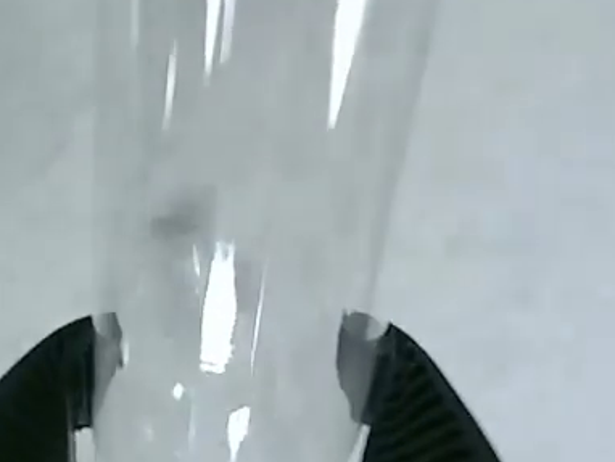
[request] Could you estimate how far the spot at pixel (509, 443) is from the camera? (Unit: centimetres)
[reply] Looks like 26.1 centimetres.
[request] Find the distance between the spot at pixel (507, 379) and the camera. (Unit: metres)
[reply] That's 0.250 metres.
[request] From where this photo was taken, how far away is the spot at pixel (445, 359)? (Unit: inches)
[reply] It's about 9.6 inches away.
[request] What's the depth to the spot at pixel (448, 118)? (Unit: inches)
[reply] I'd say 8.3 inches.
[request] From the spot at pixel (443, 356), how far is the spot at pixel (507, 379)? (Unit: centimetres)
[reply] Straight line: 2.5 centimetres.
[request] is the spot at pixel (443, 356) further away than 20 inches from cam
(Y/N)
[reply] N
